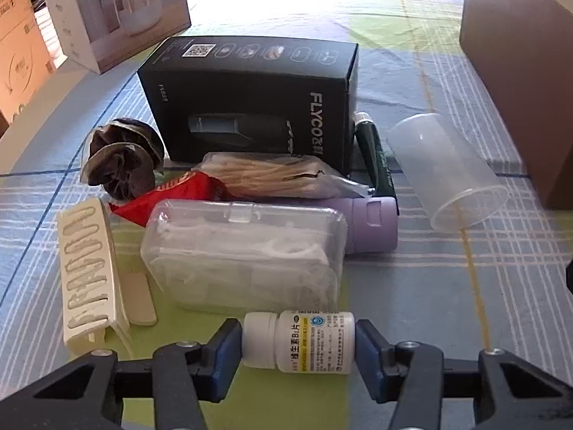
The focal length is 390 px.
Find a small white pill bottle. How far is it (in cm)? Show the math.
Location: (306, 342)
Opposite edges: (297, 372), (299, 311)
Span in the image = sqrt((299 - 297)**2 + (372 - 311)**2) = 61 px
Physical span ~ 2.4 cm
Distance = focal length * physical span / span in the image = 390 * 2.4 / 61 = 15.3 cm
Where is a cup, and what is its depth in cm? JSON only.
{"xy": [457, 188], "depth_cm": 19.8}
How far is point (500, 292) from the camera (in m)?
0.191
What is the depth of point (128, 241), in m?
0.226
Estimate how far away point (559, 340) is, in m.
0.168
